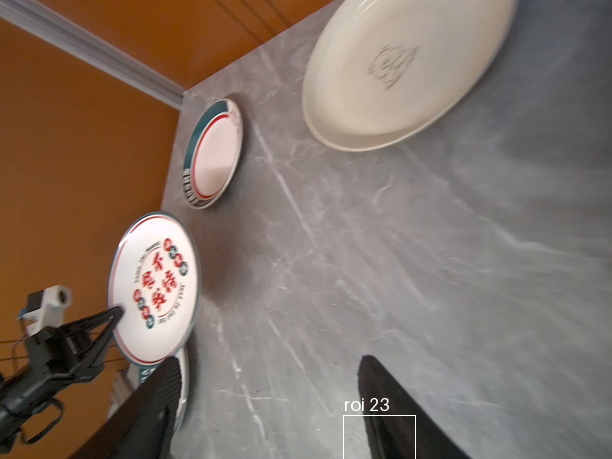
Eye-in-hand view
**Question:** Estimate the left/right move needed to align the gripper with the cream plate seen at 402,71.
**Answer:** 143 mm to the right.

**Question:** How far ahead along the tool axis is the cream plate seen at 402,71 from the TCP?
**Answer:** 243 mm ahead.

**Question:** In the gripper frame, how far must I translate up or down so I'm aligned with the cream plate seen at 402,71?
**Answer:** 98 mm up.

